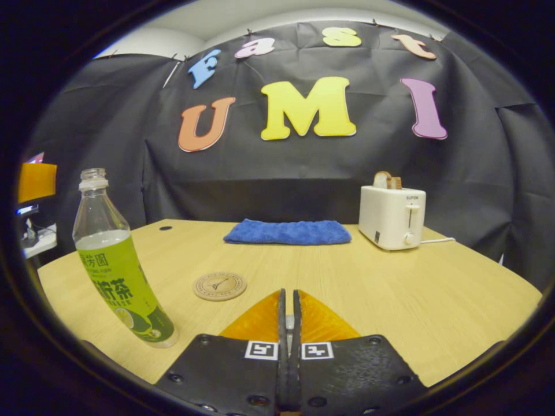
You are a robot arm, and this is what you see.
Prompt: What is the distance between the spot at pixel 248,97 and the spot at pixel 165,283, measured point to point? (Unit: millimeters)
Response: 803 millimeters

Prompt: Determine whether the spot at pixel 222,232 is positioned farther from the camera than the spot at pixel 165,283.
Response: yep

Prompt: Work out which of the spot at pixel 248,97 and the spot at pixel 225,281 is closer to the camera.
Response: the spot at pixel 225,281

